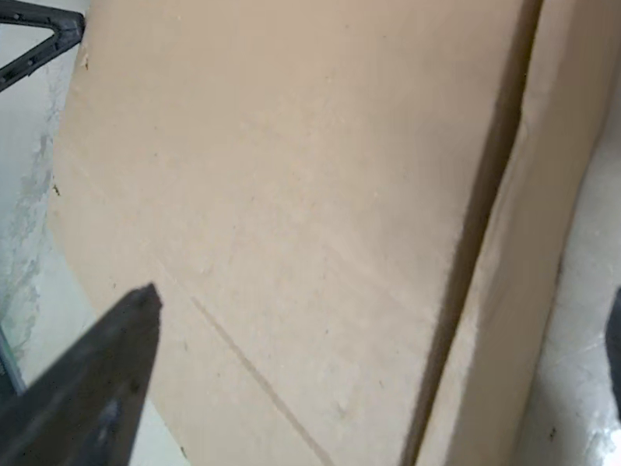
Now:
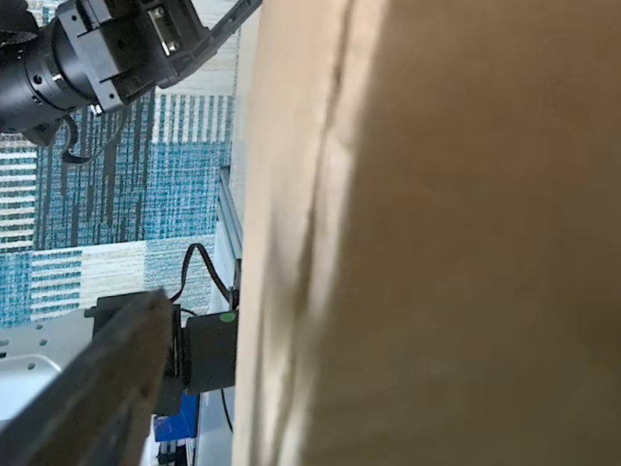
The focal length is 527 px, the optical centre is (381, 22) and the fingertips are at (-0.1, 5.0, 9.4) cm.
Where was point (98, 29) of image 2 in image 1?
out of view
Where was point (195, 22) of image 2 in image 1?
out of view
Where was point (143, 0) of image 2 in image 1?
out of view
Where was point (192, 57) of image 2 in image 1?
out of view
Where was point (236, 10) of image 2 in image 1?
[39, 52]
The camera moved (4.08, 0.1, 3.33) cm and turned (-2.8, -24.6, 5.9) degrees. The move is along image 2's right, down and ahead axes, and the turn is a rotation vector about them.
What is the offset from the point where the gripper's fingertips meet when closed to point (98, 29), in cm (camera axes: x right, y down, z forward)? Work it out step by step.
Match in image 1: out of view, so can't triangulate
Depth by eye ≈ 28.8 cm
Right of the camera = (x - centre x) · depth / focal length = (98 - 381) · 28.8 / 527 = -15.5 cm
Down from the camera = (y - centre y) · depth / focal length = (29 - 22) · 28.8 / 527 = 0.4 cm
From the fingertips = (right, down, depth) - fingertips = (-15.5, 0.4, 28.8) - (-0.1, 5.0, 9.4) = (-15.4, -4.6, 19.4) cm
Is that point where the fingertips would close? no
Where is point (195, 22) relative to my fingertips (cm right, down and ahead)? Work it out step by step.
Match in image 1: out of view, so can't triangulate
Depth by eye ≈ 32.7 cm
Right of the camera = (x - centre x) · depth / focal length = (195 - 381) · 32.7 / 527 = -11.5 cm
Down from the camera = (y - centre y) · depth / focal length = (22 - 22) · 32.7 / 527 = 0.0 cm
From the fingertips = (right, down, depth) - fingertips = (-11.5, 0.0, 32.7) - (-0.1, 5.0, 9.4) = (-11.4, -5.0, 23.3) cm
Is that point where the fingertips would close? no
